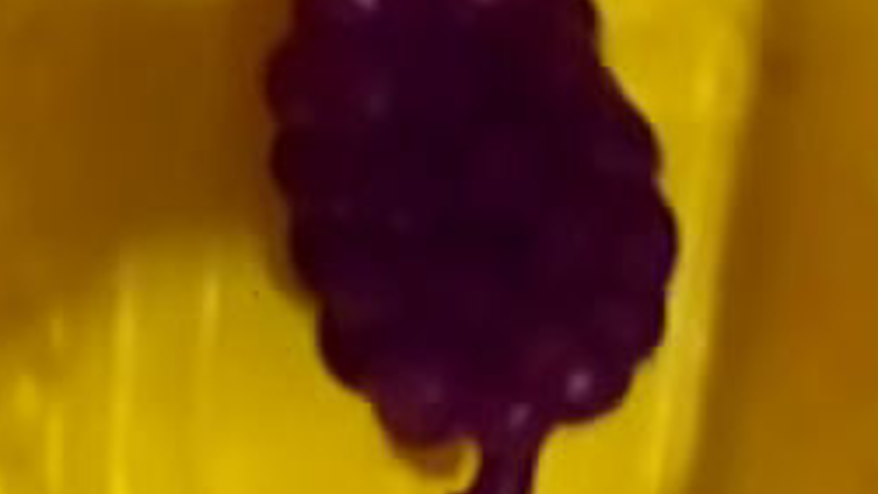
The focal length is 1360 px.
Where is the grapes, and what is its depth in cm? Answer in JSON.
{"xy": [463, 197], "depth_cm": 24.1}
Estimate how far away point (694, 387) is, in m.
0.278
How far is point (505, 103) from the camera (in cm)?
24.0
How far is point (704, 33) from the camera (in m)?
0.262
